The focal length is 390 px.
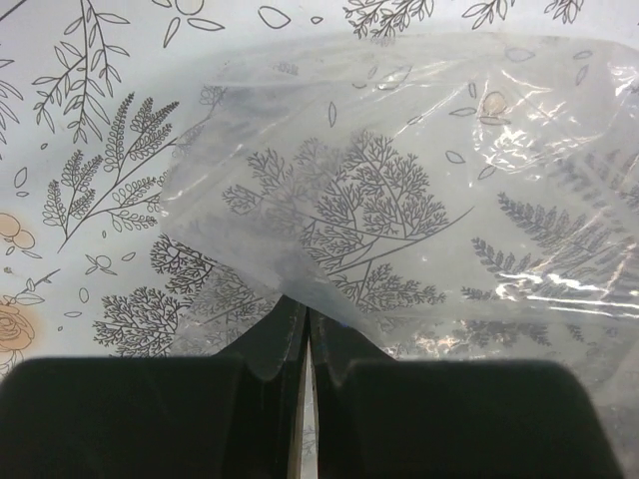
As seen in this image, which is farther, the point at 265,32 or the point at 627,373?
the point at 627,373

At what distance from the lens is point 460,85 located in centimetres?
11.6

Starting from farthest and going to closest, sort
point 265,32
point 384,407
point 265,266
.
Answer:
point 265,266 > point 265,32 > point 384,407

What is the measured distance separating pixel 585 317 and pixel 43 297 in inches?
8.62

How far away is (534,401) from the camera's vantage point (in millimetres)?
32

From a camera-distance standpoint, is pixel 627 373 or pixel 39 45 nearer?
pixel 39 45

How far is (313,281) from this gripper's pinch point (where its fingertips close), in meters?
0.008

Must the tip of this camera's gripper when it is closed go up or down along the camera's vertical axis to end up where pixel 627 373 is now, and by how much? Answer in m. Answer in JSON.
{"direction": "down", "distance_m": 0.038}

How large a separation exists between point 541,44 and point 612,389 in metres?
0.151

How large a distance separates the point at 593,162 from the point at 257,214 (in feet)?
0.367

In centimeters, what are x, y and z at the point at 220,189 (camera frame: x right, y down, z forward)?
(-3.1, -1.9, 13.4)

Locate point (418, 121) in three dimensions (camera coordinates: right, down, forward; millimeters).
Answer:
(33, -38, 121)

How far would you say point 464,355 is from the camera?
0.165m

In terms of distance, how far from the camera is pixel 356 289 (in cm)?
15.1

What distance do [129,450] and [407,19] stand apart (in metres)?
0.119

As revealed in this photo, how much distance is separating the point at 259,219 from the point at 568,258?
114mm

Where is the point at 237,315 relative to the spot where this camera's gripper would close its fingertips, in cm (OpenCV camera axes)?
(-2.9, 1.2, 1.0)

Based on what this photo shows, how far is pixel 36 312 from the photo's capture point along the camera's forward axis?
162mm

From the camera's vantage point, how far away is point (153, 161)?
131 millimetres

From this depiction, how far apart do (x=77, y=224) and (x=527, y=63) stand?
15.8 centimetres

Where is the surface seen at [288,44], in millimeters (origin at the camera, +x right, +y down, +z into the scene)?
(-7, -58, 113)

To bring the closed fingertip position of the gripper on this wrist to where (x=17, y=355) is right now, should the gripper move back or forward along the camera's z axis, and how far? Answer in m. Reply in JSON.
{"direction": "forward", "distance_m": 0.025}

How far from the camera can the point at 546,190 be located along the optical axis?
0.130 metres

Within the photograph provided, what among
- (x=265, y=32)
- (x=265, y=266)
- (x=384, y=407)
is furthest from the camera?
(x=265, y=266)

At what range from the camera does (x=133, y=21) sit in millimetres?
112

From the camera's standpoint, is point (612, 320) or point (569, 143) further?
point (612, 320)

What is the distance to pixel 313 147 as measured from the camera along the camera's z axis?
0.126 metres
